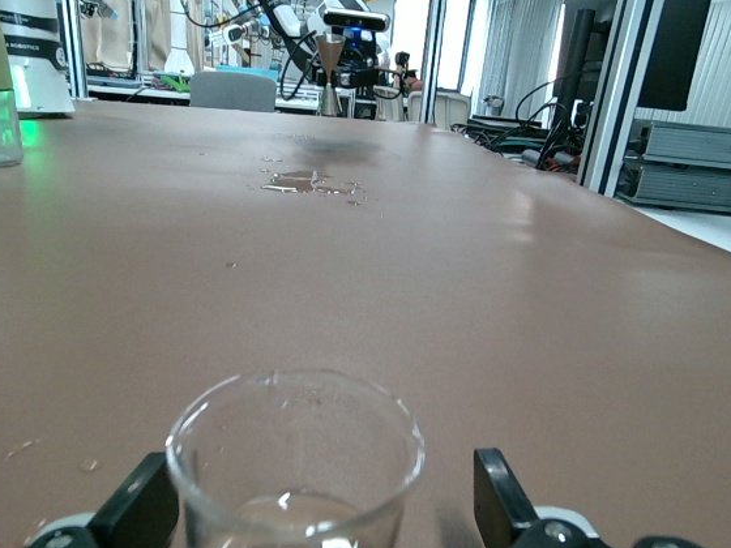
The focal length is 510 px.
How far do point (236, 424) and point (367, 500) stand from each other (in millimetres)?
58

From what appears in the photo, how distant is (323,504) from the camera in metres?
0.164

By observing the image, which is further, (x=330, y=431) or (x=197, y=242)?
(x=197, y=242)

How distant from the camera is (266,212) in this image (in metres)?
0.493

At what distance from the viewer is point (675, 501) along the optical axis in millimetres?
175

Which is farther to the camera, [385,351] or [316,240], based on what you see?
[316,240]

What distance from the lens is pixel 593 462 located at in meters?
0.191

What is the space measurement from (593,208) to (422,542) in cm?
55.8

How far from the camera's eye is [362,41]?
0.871m

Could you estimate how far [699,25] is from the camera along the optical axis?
2.972 feet

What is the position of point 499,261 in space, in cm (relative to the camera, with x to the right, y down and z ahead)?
(10.8, -1.0, 40.9)

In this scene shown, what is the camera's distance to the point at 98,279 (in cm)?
30.7

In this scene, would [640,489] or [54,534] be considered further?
[640,489]

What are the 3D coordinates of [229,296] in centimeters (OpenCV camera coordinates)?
(-8.2, 1.4, 30.2)

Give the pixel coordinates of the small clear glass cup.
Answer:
[293, 480]

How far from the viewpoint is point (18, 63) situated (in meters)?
0.969

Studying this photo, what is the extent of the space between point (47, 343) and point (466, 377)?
0.198 metres

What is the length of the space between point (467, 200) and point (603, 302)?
30.4 centimetres
